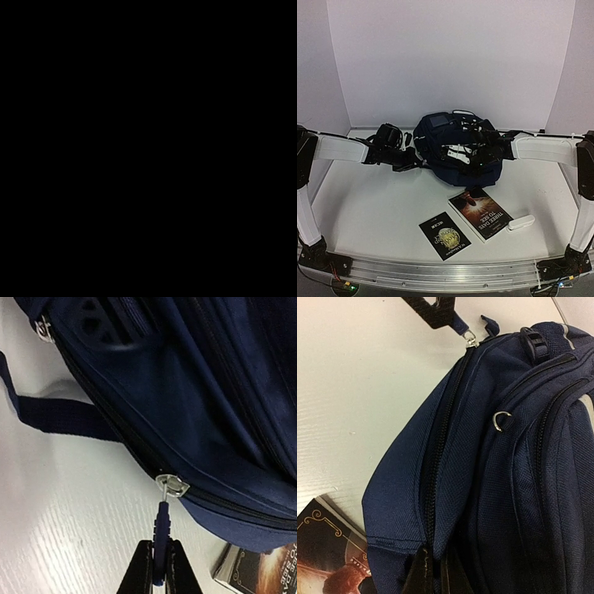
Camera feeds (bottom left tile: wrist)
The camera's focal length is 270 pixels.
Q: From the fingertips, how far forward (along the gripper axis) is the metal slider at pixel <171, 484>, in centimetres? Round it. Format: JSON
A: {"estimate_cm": 2}
